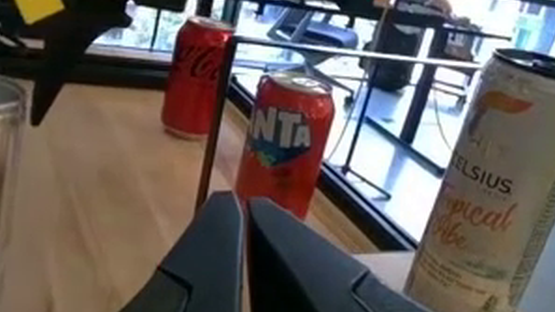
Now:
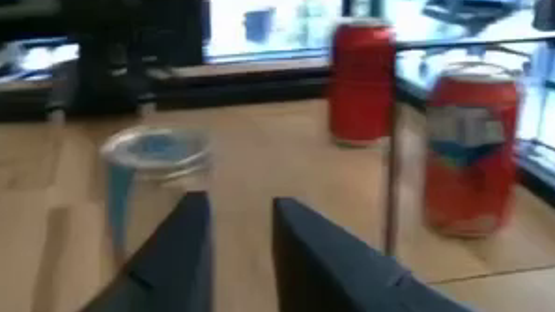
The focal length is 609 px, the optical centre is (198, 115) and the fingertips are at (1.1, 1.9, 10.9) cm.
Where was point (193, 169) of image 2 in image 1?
[5, 116]
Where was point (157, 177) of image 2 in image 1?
out of view
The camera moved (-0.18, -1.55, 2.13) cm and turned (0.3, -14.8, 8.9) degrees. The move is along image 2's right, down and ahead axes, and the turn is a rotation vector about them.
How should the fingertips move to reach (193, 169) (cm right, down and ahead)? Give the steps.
Same point in image 1: (5, 116)
Lens distortion: small
With the camera's turn undone = (5, 116) rotated by (-0.3, 14.8, -8.9) degrees = (170, 136)
Parallax in y = 136 - 169 = -33 px
Pixels from centre = 136 - 115 = 21 px
Depth = (focal length * move down - pixels from centre * move ahead) / parallax = (609 * (-1.55) - 21 * 2.13) / (-33) = (-943.95 - 44.73) / (-33) = -988.68 / (-33) = 30.0 cm
Right of the camera = (x - centre x) * depth / focal length = (193 - 198) * 30.0 / 609 = -0.2 cm
Down from the camera = (y - centre y) * depth / focal length = (169 - 115) * 30.0 / 609 = 2.7 cm
Offset = (right, down, depth) - fingertips = (-0.2, 2.7, 30.0) - (1.1, 1.9, 10.9) = (-1.3, 0.8, 19.1) cm
Would closing now pinch that exact spot? no
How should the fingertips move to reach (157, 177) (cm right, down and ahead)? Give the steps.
Same point in image 1: out of view, so can't triangulate
Depth by eye ~ 28.3 cm
Right of the camera = (x - centre x) * depth / focal length = (157 - 198) * 28.3 / 609 = -1.9 cm
Down from the camera = (y - centre y) * depth / focal length = (177 - 115) * 28.3 / 609 = 2.9 cm
Offset = (right, down, depth) - fingertips = (-1.9, 2.9, 28.3) - (1.1, 1.9, 10.9) = (-3.0, 1.0, 17.4) cm
Would closing now pinch that exact spot? no
